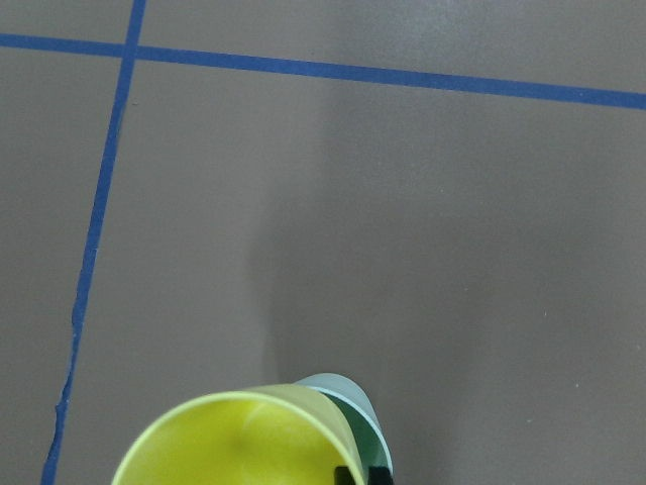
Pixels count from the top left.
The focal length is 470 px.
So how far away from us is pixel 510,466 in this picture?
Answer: 28.8 cm
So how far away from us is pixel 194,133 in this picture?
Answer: 32.8 cm
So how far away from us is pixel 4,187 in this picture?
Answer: 34.4 cm
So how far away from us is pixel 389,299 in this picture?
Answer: 30.4 cm
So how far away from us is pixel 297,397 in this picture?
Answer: 17.4 cm
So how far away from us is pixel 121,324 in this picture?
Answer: 32.5 cm
